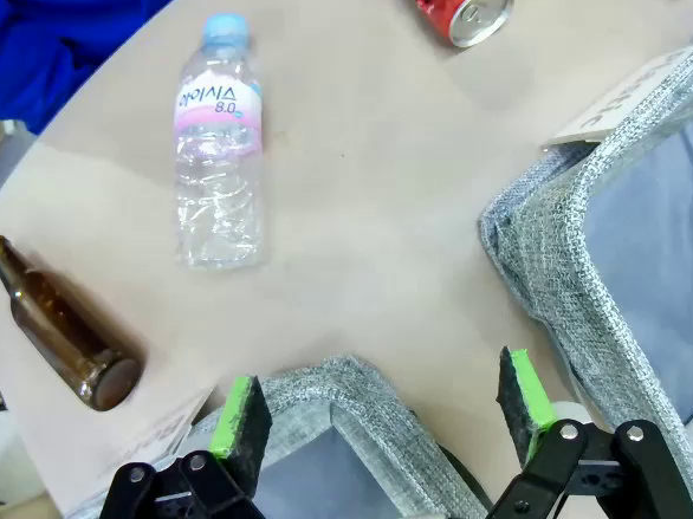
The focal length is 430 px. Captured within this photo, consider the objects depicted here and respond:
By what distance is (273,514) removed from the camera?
244 mm

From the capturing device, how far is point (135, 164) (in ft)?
0.96

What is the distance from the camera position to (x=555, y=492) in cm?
7.0

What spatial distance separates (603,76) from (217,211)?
0.861 feet

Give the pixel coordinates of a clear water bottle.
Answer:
[219, 142]

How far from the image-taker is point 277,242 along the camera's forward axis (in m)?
0.26

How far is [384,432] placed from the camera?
0.17 metres

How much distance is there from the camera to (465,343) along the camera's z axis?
0.24 m

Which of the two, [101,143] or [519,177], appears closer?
[519,177]

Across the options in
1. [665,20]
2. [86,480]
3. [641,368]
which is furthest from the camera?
[86,480]

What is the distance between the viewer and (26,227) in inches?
12.47

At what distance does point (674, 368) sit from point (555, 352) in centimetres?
8.3

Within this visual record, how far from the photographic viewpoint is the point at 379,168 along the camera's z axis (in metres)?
0.26

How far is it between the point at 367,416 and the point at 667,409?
0.395 ft

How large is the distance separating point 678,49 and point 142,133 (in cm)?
41.3

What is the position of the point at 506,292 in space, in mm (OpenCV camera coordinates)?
(92, 19, 236)

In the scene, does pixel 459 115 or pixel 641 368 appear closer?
pixel 641 368

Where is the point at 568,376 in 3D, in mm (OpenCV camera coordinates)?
(130, 69, 223)
